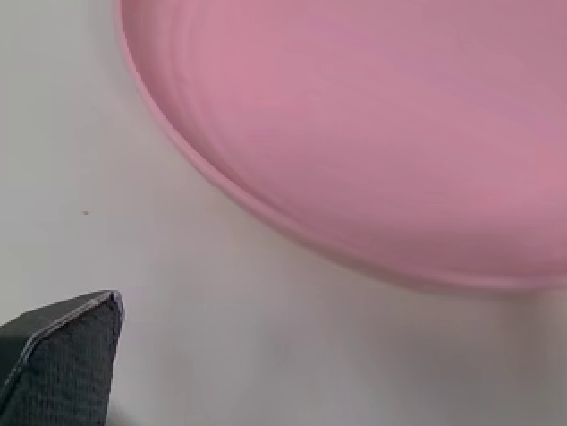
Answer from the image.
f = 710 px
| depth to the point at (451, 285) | 17.1 centimetres. |
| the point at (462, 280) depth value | 16.9 centimetres. |
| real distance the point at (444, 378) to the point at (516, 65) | 12.2 centimetres. |
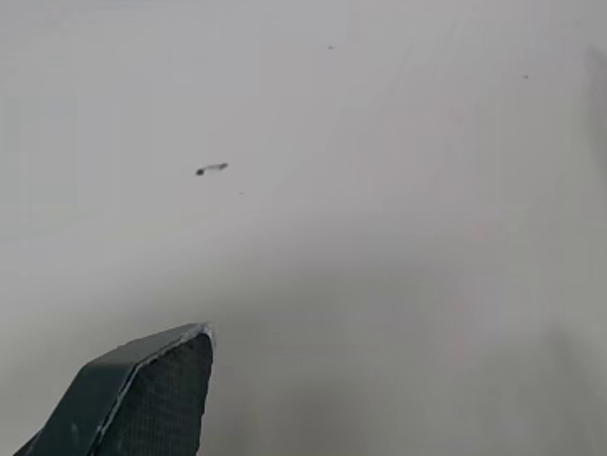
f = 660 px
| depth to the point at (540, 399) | 12.4 centimetres. |
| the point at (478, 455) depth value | 11.8 centimetres. |
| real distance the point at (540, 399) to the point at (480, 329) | 2.1 centimetres. |
